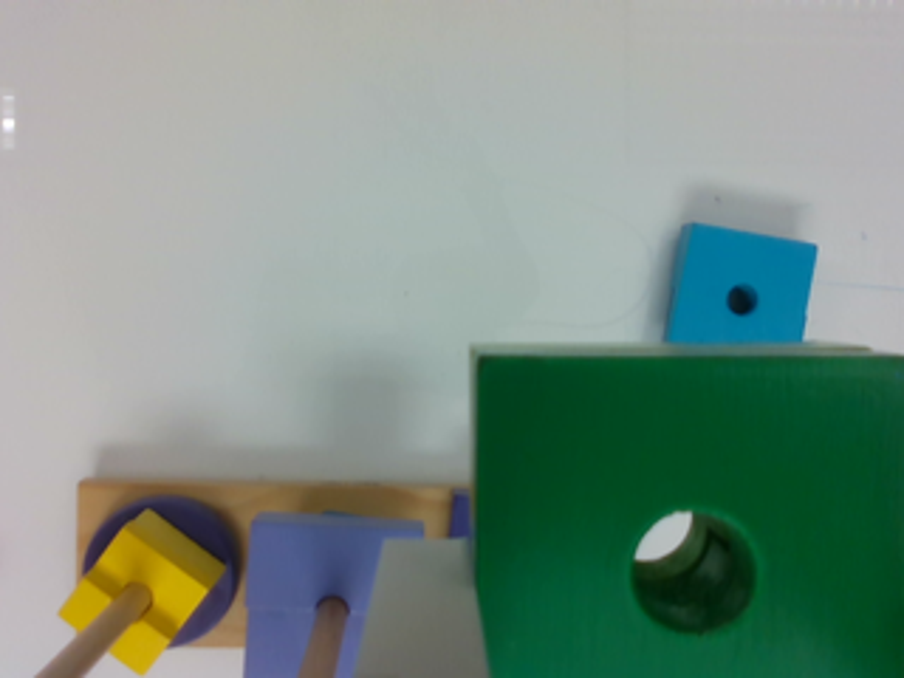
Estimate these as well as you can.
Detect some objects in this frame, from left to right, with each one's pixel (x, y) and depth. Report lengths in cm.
yellow block: [179, 574], 40.6 cm
purple round disc: [187, 515], 43.4 cm
wooden peg board: [238, 504], 45.4 cm
blue block: [295, 560], 38.5 cm
blue block: [730, 286], 45.8 cm

